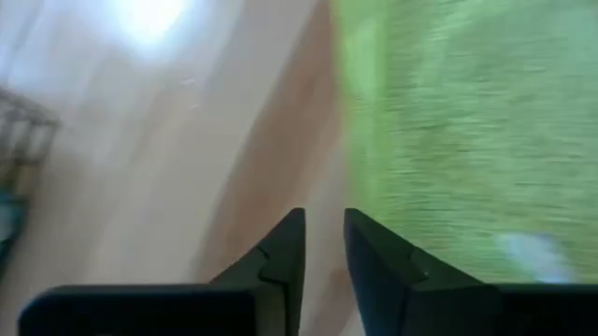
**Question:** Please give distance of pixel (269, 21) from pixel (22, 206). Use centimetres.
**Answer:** Approx. 20.8 centimetres.

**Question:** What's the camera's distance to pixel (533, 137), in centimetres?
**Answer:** Approx. 12.2 centimetres.

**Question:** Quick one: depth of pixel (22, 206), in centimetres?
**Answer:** Approx. 20.6 centimetres.

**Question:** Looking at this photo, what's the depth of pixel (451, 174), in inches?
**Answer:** Approx. 5.1 inches.

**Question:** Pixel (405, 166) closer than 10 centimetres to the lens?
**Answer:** No.

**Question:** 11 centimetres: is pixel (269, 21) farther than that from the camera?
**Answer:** Yes.

